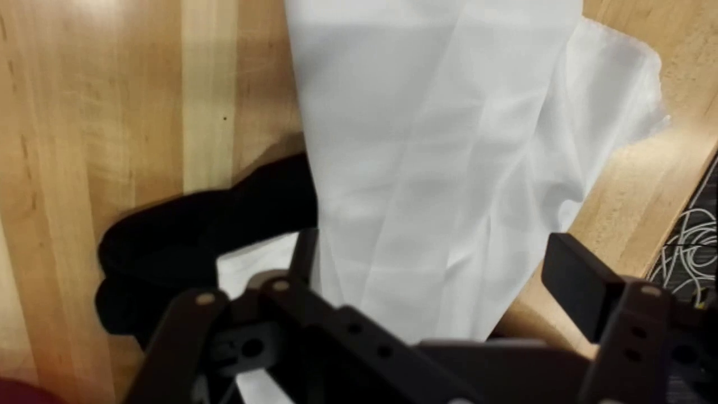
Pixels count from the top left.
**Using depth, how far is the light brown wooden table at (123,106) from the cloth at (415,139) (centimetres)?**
15.2cm

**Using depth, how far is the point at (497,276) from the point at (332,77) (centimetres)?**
15.1cm

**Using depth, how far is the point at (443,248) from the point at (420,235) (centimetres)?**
1.6cm

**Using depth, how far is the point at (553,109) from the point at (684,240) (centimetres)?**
12.7cm

